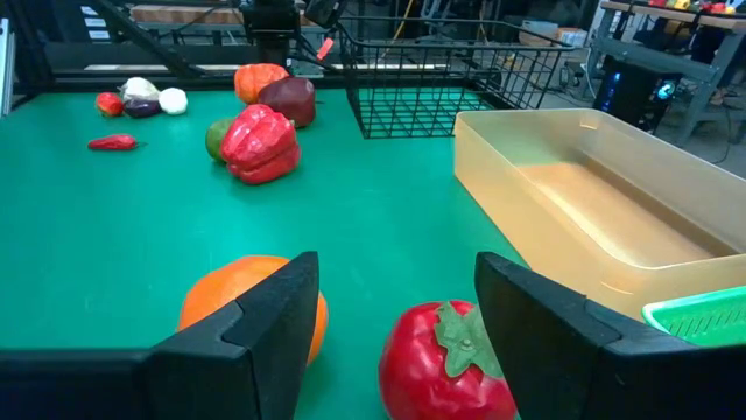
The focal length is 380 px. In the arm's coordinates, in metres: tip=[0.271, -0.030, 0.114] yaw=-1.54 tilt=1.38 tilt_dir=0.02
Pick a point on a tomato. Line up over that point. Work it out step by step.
Tomato: pixel (436, 384)
Spot straight below the gripper: below the image
Error right in the image ~ 0.019 m
Error up in the image ~ 0.010 m
Image right, in the arm's axes = (cos(yaw), sin(yaw)) = (cos(-1.54), sin(-1.54)) = (0.031, -1.000)
Image up, in the arm's axes = (-sin(yaw), cos(yaw)) = (1.000, 0.031)
Move = error right * image right + error up * image up = 0.019 * (0.031, -1.000) + 0.010 * (1.000, 0.031) = (0.011, -0.019) m
Target = tip + move = (0.271, -0.030) + (0.011, -0.019) = (0.282, -0.049) m
Distance to move = sqrt(0.011**2 + (-0.019)**2) = 0.022 m
Lined up before the move (within 0.02 m)? 0.022 >= 0.02, so no
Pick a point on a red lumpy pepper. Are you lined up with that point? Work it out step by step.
Red lumpy pepper: pixel (260, 151)
Spot straight below the gripper: below the image
Error right in the image ~ -0.115 m
Error up in the image ~ 0.258 m
Image right, in the arm's axes = (cos(yaw), sin(yaw)) = (cos(-1.54), sin(-1.54)) = (0.031, -1.000)
Image up, in the arm's axes = (-sin(yaw), cos(yaw)) = (1.000, 0.031)
Move = error right * image right + error up * image up = -0.115 * (0.031, -1.000) + 0.258 * (1.000, 0.031) = (0.254, 0.123) m
Target = tip + move = (0.271, -0.030) + (0.254, 0.123) = (0.525, 0.093) m
Distance to move = sqrt(0.254**2 + 0.123**2) = 0.282 m
Lined up (within 0.02 m)? 0.282 >= 0.02, so no
